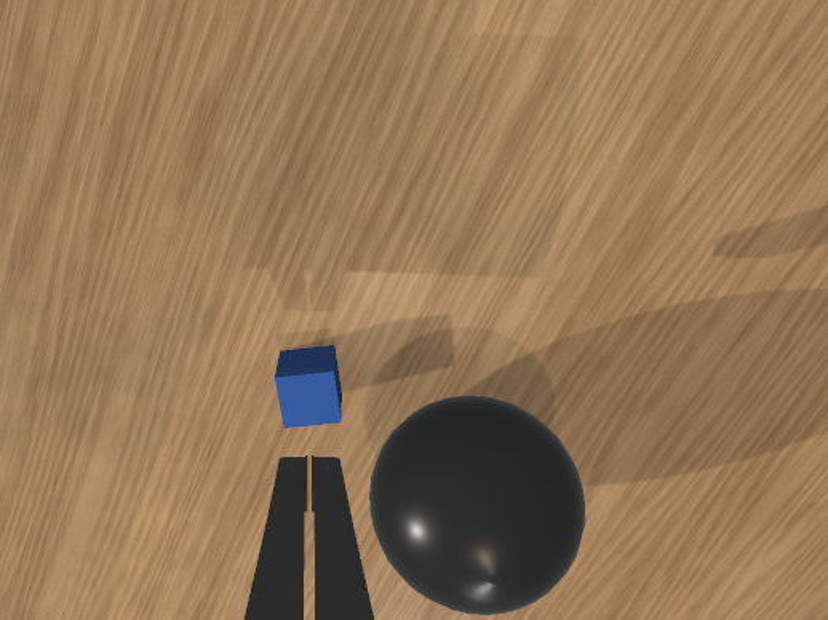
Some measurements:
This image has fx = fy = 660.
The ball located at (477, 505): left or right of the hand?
Right, that's it.
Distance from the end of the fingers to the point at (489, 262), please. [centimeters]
About 9.1 centimeters from the point at (489, 262).
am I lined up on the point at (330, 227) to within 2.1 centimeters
No
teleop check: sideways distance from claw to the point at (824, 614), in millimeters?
Just about 208 millimeters right.
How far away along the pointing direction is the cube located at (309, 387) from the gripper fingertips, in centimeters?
I'd say 4.3 centimeters.
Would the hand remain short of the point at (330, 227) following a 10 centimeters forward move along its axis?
No
